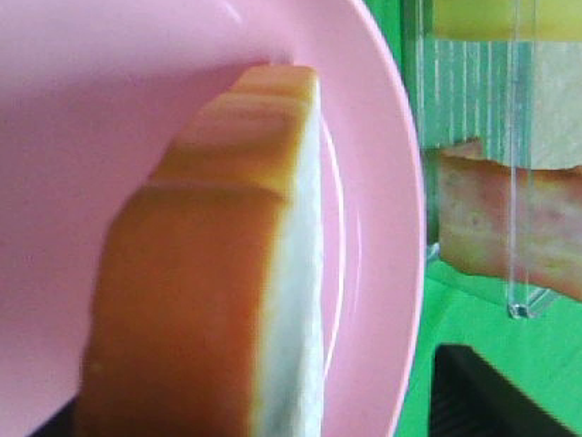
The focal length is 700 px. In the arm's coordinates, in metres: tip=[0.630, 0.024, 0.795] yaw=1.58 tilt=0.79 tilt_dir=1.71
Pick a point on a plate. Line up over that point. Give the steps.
Plate: at (31, 50)
Going straight down, the gripper lands at: (90, 292)
Offset right in the image: about -0.010 m
Offset up in the image: about 0.055 m
Image right, in the arm's axes = (cos(yaw), sin(yaw)) = (cos(1.58), sin(1.58)) = (-0.009, 1.000)
Image up, in the arm's axes = (-sin(yaw), cos(yaw)) = (-1.000, -0.009)
Move = offset right * image right + offset up * image up = -0.010 * (-0.009, 1.000) + 0.055 * (-1.000, -0.009) = (-0.055, -0.010) m
Target = tip + move = (0.630, 0.024) + (-0.055, -0.010) = (0.575, 0.014) m
Length of the move = sqrt((-0.055)^2 + (-0.010)^2) = 0.056 m
Lined up already (within 0.02 m)? 0.056 >= 0.02, so no
